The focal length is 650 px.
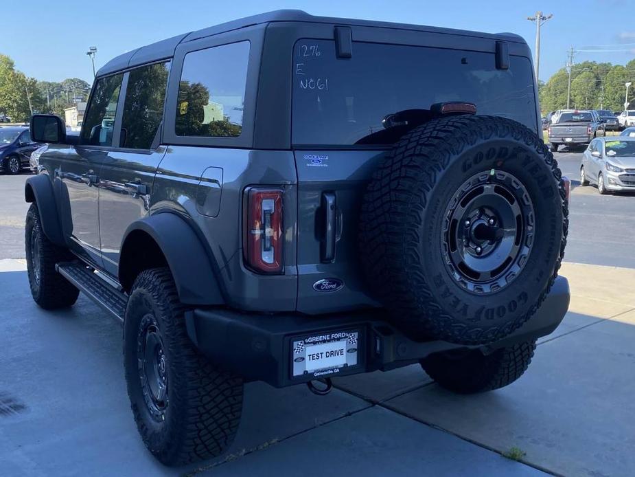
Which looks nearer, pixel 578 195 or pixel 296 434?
pixel 296 434

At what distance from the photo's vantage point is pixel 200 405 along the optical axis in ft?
9.42

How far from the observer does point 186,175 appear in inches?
119

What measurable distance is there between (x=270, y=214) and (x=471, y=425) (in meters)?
1.86

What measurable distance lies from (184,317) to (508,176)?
1538 mm

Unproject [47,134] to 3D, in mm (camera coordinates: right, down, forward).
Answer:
(-2010, -775, 4824)

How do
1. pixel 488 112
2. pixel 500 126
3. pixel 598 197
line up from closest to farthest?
1. pixel 500 126
2. pixel 488 112
3. pixel 598 197

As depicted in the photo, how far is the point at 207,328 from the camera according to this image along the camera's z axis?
108 inches

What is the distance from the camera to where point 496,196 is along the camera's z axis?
9.04 ft

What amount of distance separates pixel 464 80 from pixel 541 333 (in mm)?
1329

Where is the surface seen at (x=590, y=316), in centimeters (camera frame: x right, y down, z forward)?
(236, 68, 562)

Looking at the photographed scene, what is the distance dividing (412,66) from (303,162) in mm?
825

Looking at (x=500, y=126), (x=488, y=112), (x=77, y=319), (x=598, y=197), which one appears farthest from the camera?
(x=598, y=197)

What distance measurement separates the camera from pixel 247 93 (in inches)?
109

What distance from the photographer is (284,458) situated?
127 inches

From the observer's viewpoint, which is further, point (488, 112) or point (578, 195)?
point (578, 195)

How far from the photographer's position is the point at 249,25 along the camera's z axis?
9.37ft

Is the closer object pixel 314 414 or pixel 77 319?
pixel 314 414

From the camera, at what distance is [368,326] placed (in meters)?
2.77

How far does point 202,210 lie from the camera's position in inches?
112

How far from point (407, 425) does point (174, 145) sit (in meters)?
1.98

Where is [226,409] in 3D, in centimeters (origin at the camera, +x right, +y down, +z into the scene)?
(-42, 78, 295)

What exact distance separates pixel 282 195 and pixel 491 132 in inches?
34.6
